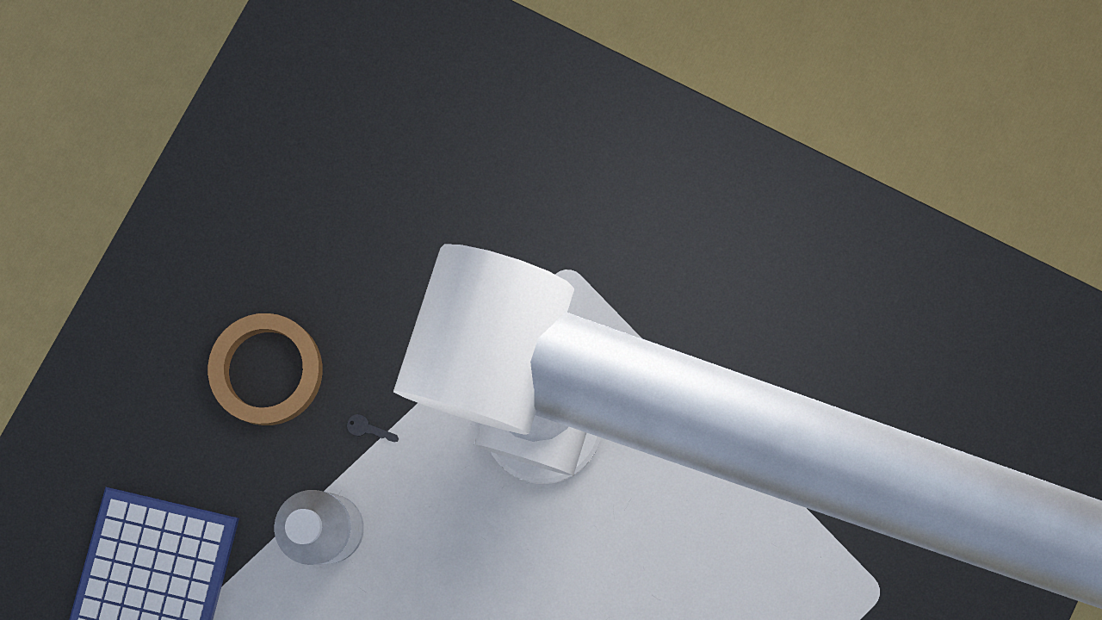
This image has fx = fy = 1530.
> Kindly provide the distance between the bottle located at (x=318, y=528) and the key located at (x=365, y=427). Measure in centimetres. Roughly is fine. Just the number.
18
> Which has the larger distance to the camera, the spot at (x=984, y=462) or the bottle located at (x=318, y=528)?
bottle located at (x=318, y=528)
> the spot at (x=67, y=237) vs the key located at (x=365, y=427), which is further away
spot at (x=67, y=237)
